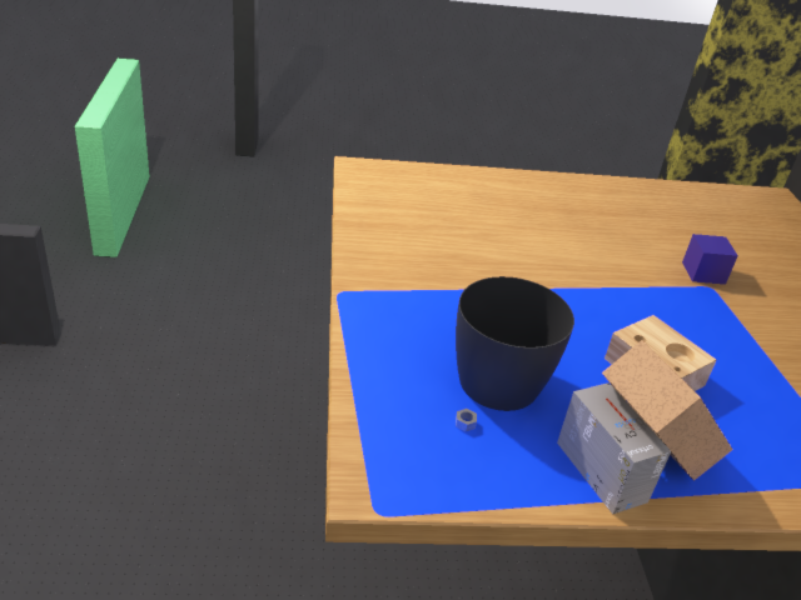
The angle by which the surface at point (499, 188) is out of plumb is 90°.
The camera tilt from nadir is 54°.
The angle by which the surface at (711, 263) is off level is 90°.
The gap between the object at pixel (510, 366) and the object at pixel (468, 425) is 0.020 m.
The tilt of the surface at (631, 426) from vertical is 90°.
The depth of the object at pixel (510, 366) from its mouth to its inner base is 0.088 m.
